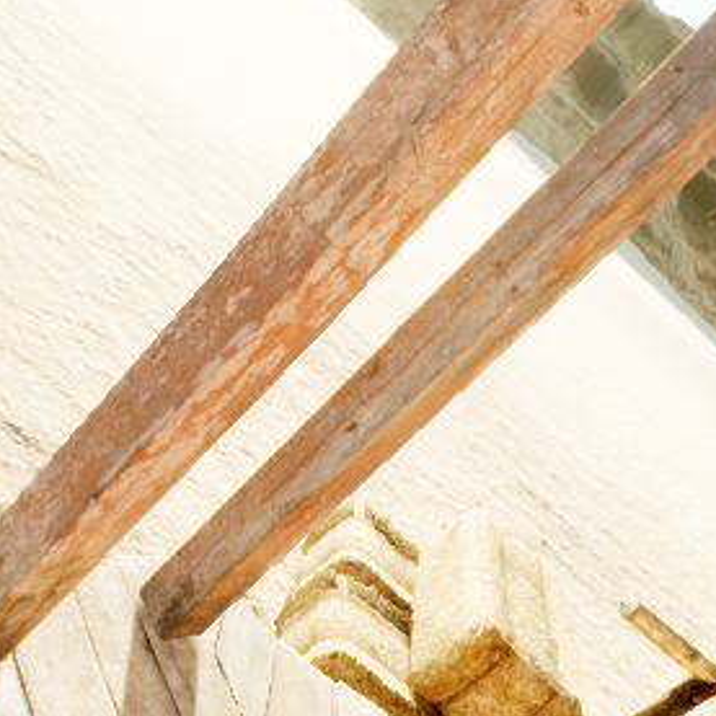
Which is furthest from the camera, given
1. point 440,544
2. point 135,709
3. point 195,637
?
point 440,544

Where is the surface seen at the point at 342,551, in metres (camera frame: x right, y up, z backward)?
(-0.09, -0.85, -3.76)

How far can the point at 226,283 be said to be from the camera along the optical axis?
5.23ft

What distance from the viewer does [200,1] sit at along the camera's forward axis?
16053mm

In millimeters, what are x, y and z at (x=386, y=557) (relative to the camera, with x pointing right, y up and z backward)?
(102, -898, -3919)

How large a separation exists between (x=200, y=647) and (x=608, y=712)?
149 inches

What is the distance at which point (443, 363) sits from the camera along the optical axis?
212 centimetres

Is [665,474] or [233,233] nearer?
[233,233]

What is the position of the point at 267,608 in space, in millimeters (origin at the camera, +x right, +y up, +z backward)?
(-424, -1099, -3727)

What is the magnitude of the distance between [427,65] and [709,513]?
12.9m

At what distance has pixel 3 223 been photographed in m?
4.40

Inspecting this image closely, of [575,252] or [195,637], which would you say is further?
[195,637]

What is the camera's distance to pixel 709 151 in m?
1.99

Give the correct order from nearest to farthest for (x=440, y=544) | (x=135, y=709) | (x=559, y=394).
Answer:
(x=135, y=709) < (x=440, y=544) < (x=559, y=394)

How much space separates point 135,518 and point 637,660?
18.5 ft

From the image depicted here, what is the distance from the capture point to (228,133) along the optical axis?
9.61m

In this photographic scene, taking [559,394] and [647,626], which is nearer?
[647,626]

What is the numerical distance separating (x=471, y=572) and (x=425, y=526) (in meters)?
2.06

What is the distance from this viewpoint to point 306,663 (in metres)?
2.96

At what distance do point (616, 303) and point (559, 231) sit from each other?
3062 cm

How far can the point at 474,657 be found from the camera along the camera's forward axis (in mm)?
3167

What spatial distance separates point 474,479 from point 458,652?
3.74 metres

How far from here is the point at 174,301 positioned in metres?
5.27
